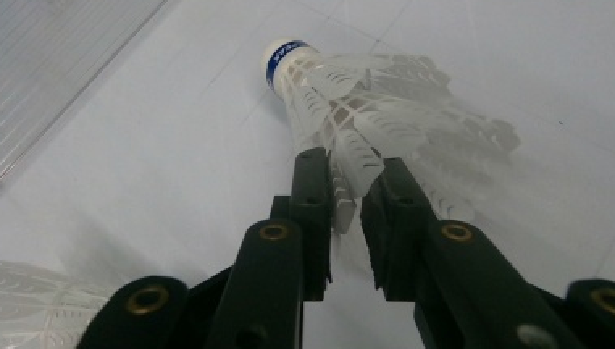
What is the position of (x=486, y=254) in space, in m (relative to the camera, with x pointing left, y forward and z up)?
(-0.034, 0.066, -0.015)

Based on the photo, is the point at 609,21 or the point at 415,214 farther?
the point at 609,21

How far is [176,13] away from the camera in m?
0.20

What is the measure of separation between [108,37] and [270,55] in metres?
0.12

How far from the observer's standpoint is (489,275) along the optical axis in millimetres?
60

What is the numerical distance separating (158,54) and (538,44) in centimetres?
18.9

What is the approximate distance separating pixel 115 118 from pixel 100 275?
80 millimetres

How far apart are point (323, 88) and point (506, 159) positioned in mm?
74

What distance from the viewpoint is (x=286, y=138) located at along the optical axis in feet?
0.53

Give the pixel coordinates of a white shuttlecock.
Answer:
(355,112)

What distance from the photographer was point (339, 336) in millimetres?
131

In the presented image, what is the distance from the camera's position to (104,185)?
17.6cm

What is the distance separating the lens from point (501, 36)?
15.3 centimetres

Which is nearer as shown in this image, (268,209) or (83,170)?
(268,209)

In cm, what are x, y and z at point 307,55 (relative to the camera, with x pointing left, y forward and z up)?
(0.0, 13.3, 4.5)

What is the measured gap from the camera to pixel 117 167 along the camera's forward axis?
6.98 inches

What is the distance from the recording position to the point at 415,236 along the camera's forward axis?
7.7cm
